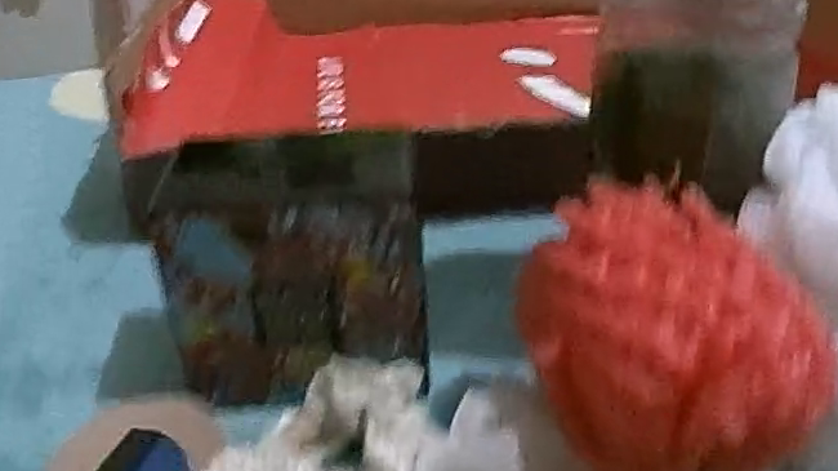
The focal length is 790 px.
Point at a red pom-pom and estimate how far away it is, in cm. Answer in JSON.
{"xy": [680, 352], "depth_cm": 14.1}
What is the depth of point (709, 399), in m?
0.139
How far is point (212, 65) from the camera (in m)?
0.370
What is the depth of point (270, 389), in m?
0.202
